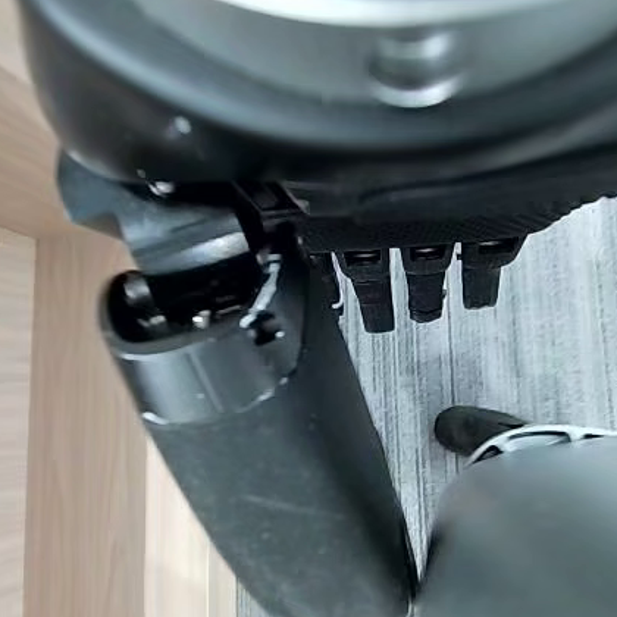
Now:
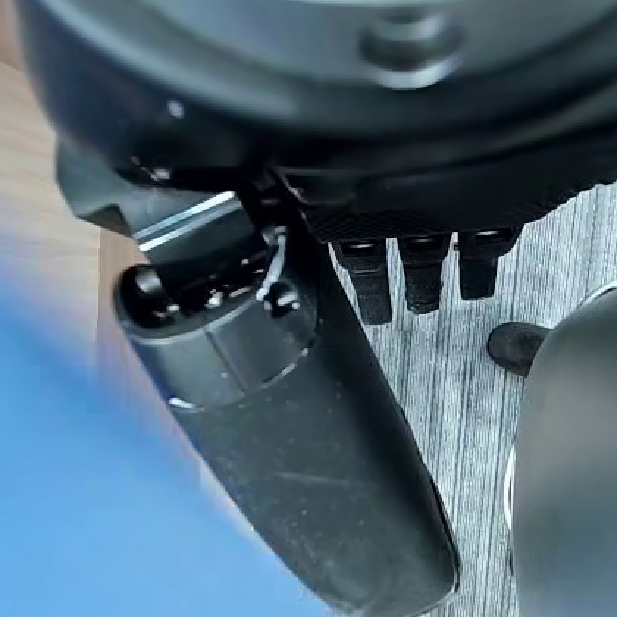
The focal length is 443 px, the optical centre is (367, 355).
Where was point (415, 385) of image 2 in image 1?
hidden
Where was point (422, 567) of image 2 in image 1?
on the gripper
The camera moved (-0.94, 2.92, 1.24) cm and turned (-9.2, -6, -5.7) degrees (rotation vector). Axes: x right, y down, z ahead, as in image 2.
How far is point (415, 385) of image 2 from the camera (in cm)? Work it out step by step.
In image 1: hidden, so can't triangulate
Depth ≈ 58.9 cm
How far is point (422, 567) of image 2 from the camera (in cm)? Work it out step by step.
In image 1: it moves with the camera, so can't triangulate
Depth ≈ 10.3 cm
